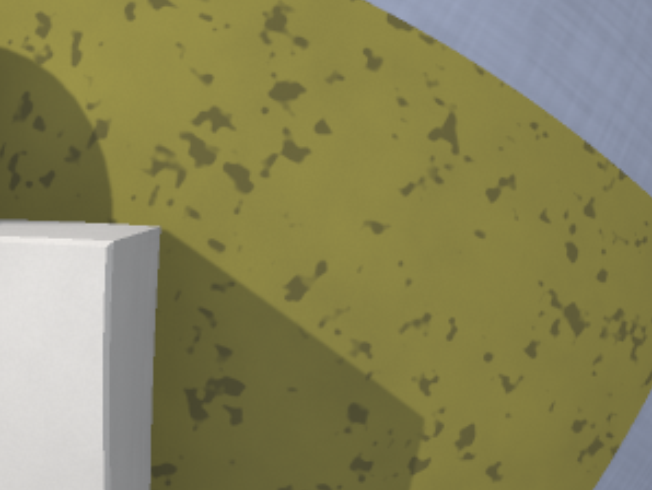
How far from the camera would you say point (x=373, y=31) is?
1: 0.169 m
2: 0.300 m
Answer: 1
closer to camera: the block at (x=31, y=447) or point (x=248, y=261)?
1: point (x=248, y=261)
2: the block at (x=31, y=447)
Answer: 2
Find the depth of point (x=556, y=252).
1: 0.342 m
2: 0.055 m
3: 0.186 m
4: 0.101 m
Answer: 3
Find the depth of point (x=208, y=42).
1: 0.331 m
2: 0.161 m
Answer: 2
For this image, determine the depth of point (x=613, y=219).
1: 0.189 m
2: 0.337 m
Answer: 1
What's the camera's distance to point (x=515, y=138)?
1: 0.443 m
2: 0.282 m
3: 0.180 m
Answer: 3
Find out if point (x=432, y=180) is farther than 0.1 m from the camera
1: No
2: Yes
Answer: 2
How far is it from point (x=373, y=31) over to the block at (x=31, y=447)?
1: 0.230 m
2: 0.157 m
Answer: 2
